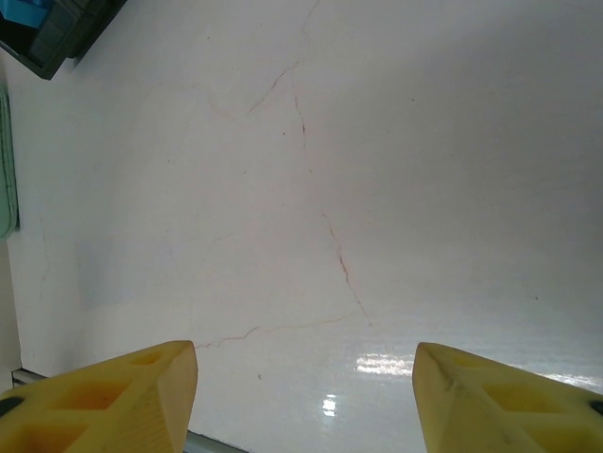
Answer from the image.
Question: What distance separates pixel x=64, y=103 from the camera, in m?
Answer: 0.417

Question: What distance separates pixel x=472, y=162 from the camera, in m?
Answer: 0.146

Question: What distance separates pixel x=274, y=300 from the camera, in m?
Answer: 0.221

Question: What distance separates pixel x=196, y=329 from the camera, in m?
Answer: 0.277

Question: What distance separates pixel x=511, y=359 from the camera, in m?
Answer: 0.142

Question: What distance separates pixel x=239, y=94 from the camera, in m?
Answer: 0.228

